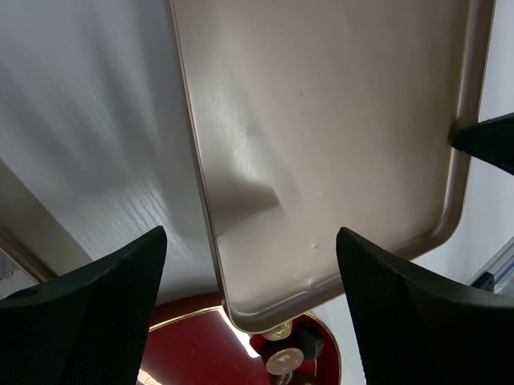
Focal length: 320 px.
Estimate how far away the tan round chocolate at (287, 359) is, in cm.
28.6
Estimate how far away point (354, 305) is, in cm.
12.3
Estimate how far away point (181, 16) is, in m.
0.138
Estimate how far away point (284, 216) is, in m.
0.180
